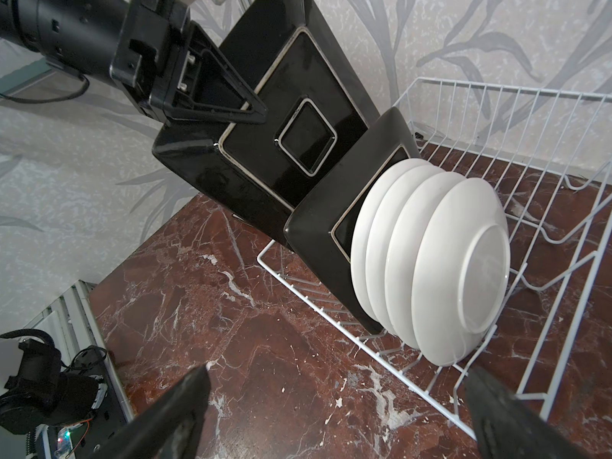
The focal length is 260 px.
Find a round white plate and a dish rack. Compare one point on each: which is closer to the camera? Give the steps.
Round white plate: at (417, 211), depth ≈ 25.4 cm
Dish rack: at (553, 144), depth ≈ 45.4 cm
Compare the depths: 25.4 < 45.4
Answer: round white plate
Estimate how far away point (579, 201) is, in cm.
40.5
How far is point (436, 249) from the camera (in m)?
0.237
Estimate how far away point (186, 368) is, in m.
0.427
